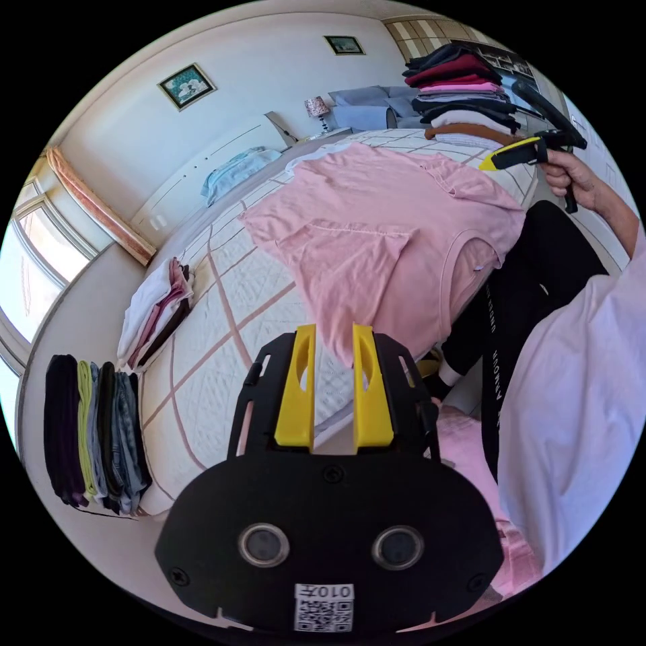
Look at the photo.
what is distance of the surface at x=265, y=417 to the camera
Approximately 0.067 m.
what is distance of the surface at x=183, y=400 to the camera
Approximately 0.246 m.
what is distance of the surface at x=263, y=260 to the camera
Approximately 0.321 m.
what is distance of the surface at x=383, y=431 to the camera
Approximately 0.063 m.
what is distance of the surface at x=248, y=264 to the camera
Approximately 0.338 m.
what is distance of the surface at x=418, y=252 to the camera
Approximately 0.219 m.
